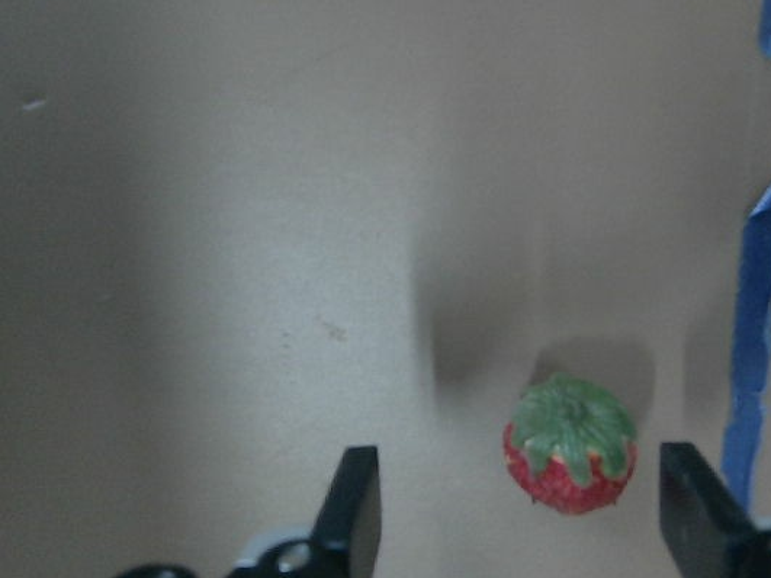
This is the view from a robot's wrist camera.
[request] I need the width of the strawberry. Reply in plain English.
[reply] Probably around 1.3 in.
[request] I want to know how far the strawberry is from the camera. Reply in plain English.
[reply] About 6.4 in from the camera.
